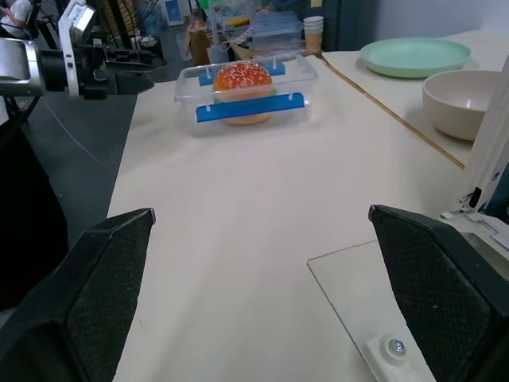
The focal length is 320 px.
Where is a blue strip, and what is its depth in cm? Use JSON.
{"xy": [280, 103], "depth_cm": 43.2}
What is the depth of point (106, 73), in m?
0.393
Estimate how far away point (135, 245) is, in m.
0.086
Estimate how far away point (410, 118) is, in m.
0.436
